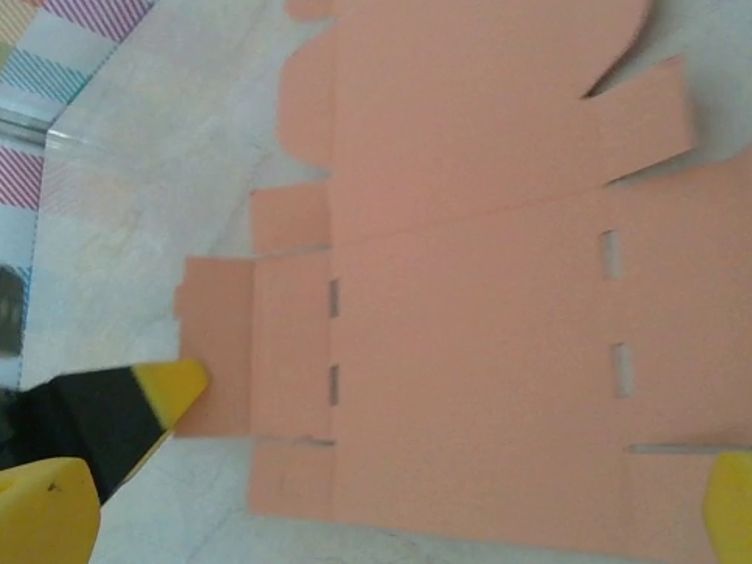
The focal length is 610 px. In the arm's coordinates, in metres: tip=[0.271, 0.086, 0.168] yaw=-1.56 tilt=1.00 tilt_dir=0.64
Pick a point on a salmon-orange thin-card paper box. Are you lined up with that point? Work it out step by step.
Salmon-orange thin-card paper box: at (466, 320)
Spot straight below the gripper: (718, 457)
Gap right in the picture: about -0.100 m
Gap up in the picture: about 0.060 m
Picture right, in the arm's axes = (cos(yaw), sin(yaw)) = (cos(-1.56), sin(-1.56)) = (0.011, -1.000)
Picture up, in the arm's axes = (-sin(yaw), cos(yaw)) = (1.000, 0.011)
Move = gap right * picture right + gap up * picture up = -0.100 * (0.011, -1.000) + 0.060 * (1.000, 0.011) = (0.059, 0.101) m
Goal = tip + move = (0.271, 0.086) + (0.059, 0.101) = (0.330, 0.187) m
Distance to move = sqrt(0.059^2 + 0.101^2) = 0.117 m
Lined up (within 0.02 m)? 0.117 >= 0.02, so no
